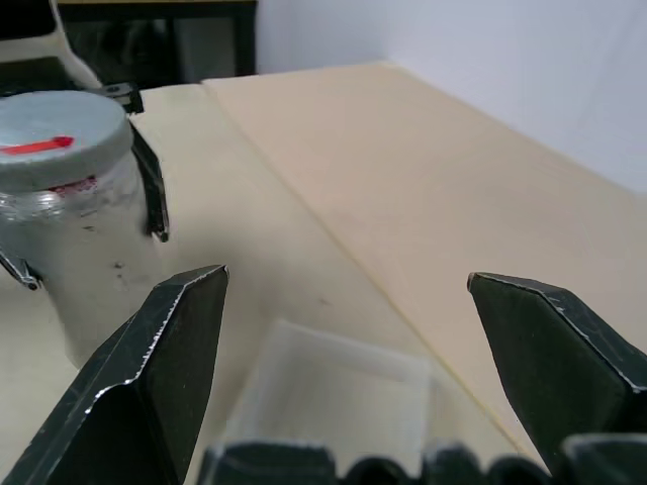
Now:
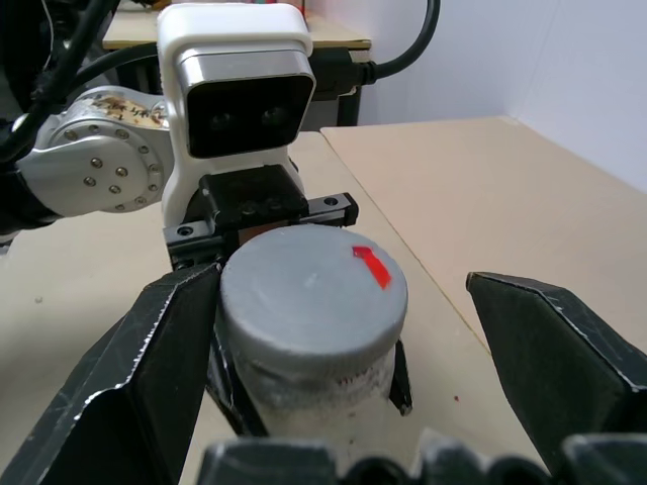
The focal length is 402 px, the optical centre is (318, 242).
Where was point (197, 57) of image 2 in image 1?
out of view
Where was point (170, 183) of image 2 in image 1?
out of view
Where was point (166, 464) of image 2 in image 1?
on the gripper
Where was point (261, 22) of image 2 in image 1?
out of view
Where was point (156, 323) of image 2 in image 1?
on the gripper
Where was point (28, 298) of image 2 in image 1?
out of view
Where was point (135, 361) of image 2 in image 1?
on the gripper
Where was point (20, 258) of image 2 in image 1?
out of view
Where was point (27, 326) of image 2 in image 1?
out of view
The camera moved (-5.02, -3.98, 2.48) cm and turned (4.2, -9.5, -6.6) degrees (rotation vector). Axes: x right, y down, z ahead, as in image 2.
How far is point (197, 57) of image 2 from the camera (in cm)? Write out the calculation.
Same point in image 1: out of view, so can't triangulate
Estimated depth ≈ 11.1 cm
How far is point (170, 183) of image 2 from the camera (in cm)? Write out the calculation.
Same point in image 1: out of view, so can't triangulate
Estimated depth ≈ 15.7 cm
